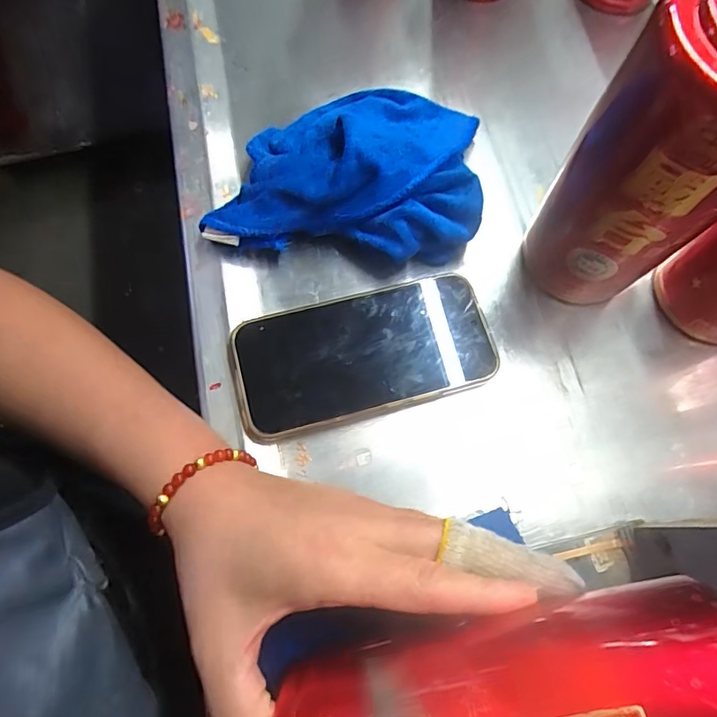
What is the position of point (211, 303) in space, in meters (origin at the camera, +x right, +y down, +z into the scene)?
(-0.097, -0.037, 0.331)

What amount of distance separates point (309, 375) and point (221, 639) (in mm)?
149

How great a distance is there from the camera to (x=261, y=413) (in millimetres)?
295

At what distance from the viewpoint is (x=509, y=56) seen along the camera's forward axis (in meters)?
0.40

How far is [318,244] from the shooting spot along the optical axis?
13.49 inches

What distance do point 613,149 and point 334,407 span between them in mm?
198

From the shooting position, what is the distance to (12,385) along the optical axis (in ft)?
0.85

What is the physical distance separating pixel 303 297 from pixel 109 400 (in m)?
0.13

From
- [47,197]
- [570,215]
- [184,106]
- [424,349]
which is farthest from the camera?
[47,197]

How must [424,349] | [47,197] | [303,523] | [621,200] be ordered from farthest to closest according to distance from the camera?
[47,197] > [424,349] > [621,200] > [303,523]

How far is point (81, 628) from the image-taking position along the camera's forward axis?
21.5 cm

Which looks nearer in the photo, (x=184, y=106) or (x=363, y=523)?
(x=363, y=523)

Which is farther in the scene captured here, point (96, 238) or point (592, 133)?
point (96, 238)

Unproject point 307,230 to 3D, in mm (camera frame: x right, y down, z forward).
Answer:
(-34, -85, 333)

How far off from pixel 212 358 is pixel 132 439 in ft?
0.25

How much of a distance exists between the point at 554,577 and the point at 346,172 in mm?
241

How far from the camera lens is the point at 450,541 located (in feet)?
0.69

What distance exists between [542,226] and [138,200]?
1110mm

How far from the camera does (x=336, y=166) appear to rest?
0.30 meters

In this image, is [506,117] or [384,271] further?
[506,117]

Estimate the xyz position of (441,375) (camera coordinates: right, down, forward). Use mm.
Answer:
(51, 11, 306)

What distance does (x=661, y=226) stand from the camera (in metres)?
0.24

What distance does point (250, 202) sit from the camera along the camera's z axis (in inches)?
12.94
